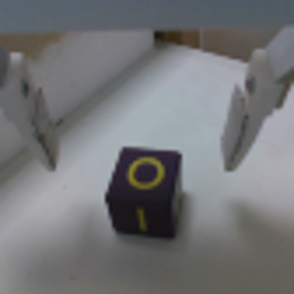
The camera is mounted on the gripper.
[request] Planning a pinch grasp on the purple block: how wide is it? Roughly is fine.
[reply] Around 0.03 m, I'd say.
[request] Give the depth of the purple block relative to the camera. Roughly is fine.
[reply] Looks like 0.17 m.
